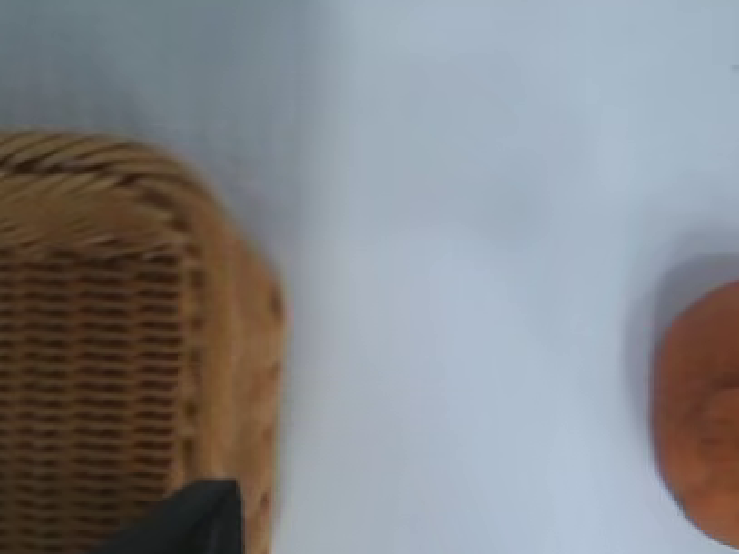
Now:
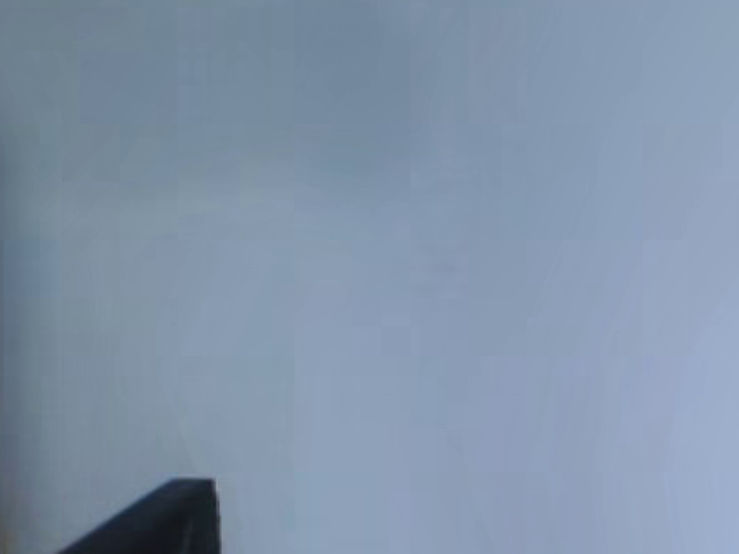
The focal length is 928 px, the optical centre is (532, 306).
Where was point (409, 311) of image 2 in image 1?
[669, 120]
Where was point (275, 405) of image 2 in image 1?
[528, 214]
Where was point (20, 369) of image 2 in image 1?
[297, 168]
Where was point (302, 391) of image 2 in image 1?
[556, 200]
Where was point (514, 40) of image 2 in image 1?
out of view
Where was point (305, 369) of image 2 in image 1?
[561, 178]
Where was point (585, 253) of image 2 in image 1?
out of view
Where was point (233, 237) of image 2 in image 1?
[498, 42]
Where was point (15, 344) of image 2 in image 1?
[293, 144]
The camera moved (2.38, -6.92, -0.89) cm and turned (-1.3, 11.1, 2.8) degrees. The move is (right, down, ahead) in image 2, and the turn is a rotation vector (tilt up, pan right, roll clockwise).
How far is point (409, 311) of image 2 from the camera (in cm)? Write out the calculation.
Match in image 1: (669, 120)
Lens distortion: small
Corrected for the turn = (669, 120) rotated by (1.3, -11.1, -2.8) degrees = (479, 98)
Disparity in y = 98 - 311 = -213 px
Pixels from centre = 98 - 306 = -208 px
Depth = (focal length * move down - pixels from centre * move ahead) / disparity = (928 * (-6.92) - (-208) * (-0.89)) / (-213) = (-6421.76 - 185.12) / (-213) = -6606.88 / (-213) = 31.0 cm
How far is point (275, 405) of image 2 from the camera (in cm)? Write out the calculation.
Match in image 1: (528, 214)
Lens distortion: small
Corrected for the turn = (528, 214) rotated by (1.3, -11.1, -2.8) degrees = (340, 195)
Disparity in y = 195 - 405 = -210 px
Pixels from centre = 195 - 306 = -111 px
Depth = (focal length * move down - pixels from centre * move ahead) / disparity = (928 * (-6.92) - (-111) * (-0.89)) / (-210) = (-6421.76 - 98.79) / (-210) = -6520.55 / (-210) = 31.1 cm
